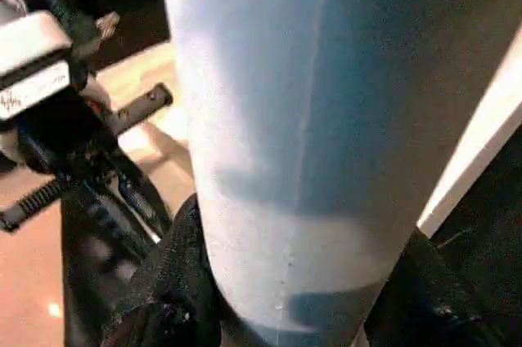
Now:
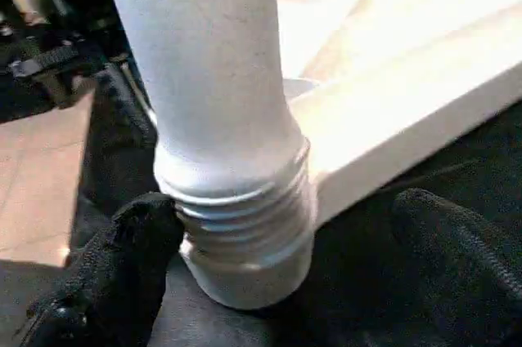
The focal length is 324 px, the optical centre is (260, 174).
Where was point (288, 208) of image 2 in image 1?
out of view
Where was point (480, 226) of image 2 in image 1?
on the gripper
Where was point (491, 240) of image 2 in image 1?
on the gripper
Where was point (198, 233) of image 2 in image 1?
on the gripper
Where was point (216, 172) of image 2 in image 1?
out of view
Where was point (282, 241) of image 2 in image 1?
out of view
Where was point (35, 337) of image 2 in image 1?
on the gripper
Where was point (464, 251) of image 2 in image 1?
on the gripper
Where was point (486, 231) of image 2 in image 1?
on the gripper
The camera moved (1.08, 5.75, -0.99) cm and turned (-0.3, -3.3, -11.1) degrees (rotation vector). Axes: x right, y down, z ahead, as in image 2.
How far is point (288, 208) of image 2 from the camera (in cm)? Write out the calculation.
In image 1: out of view, so can't triangulate
Depth ≈ 10.0 cm
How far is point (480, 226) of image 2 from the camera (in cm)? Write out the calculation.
In image 1: it moves with the camera, so can't triangulate
Depth ≈ 6.8 cm
